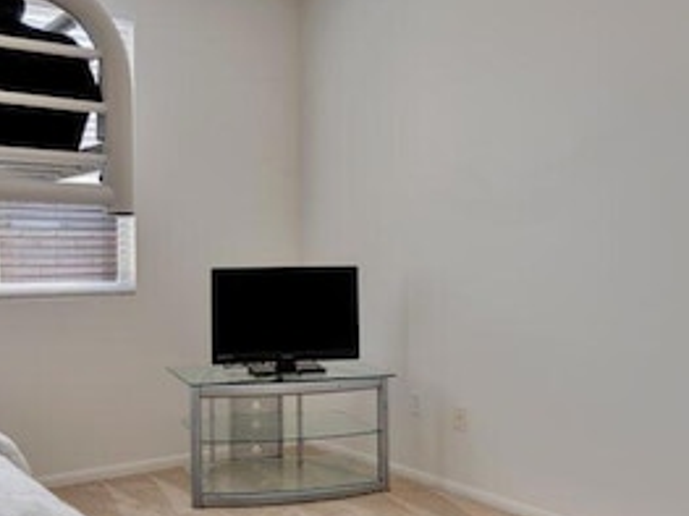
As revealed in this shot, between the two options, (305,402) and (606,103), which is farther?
(305,402)

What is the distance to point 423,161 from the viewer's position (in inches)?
148

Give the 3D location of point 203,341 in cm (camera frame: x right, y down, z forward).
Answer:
(-76, 44, 392)

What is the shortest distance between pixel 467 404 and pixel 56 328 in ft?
6.28

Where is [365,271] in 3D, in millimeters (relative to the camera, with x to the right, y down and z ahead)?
(77, 68, 4071)

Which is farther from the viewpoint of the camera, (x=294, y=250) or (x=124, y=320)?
(x=294, y=250)

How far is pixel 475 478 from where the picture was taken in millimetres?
3547

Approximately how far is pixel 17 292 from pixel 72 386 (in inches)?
20.8

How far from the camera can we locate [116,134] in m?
1.12

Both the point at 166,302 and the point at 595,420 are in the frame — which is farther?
the point at 166,302

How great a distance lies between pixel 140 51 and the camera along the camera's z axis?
12.0 ft

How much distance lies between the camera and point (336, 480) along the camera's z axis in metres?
3.57

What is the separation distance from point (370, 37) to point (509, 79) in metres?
0.90

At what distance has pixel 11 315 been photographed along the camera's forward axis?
3.23 m

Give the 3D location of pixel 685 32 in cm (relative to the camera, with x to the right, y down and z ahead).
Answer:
(113, -78, 292)

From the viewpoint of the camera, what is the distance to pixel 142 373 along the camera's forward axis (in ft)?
12.0

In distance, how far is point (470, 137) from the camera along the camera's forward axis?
358cm

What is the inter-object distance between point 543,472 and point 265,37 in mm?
2619

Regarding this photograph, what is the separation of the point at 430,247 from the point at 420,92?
0.74 metres

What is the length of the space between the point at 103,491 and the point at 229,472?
593 millimetres

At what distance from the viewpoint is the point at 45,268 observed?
345cm
